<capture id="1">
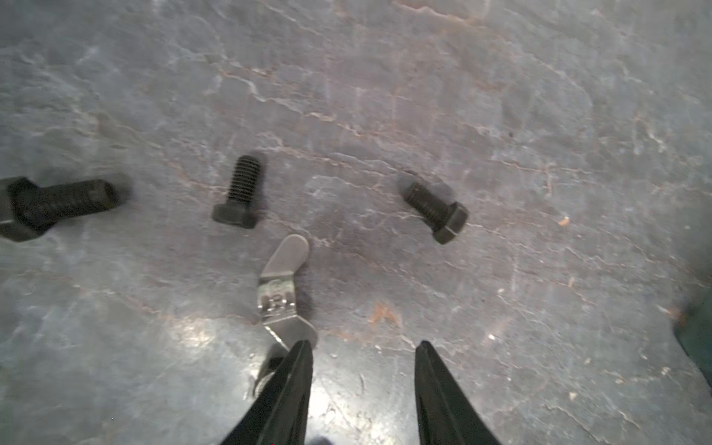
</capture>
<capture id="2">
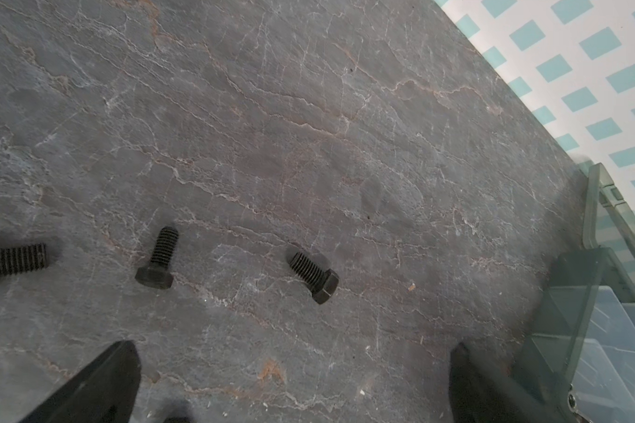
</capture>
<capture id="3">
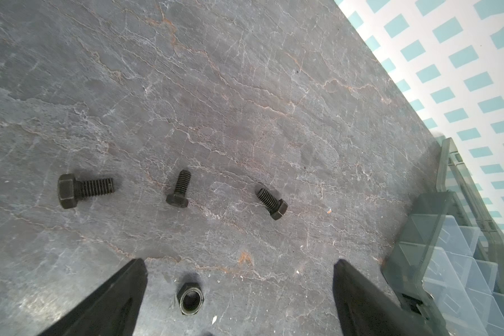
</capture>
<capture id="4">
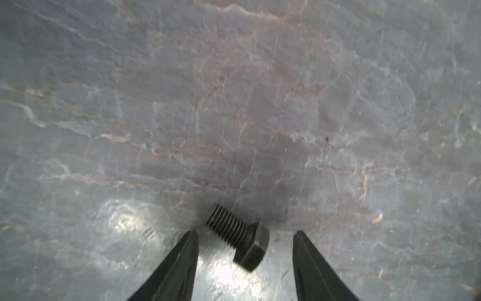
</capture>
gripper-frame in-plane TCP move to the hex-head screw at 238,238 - 2mm left, 8mm up.
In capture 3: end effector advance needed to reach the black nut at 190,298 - 42mm.
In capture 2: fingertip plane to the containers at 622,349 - 146mm.
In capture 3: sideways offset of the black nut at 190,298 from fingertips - 42mm left.
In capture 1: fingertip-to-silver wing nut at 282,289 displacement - 36mm left, 5mm up, 31mm forward.
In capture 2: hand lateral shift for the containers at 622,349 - 337mm right.
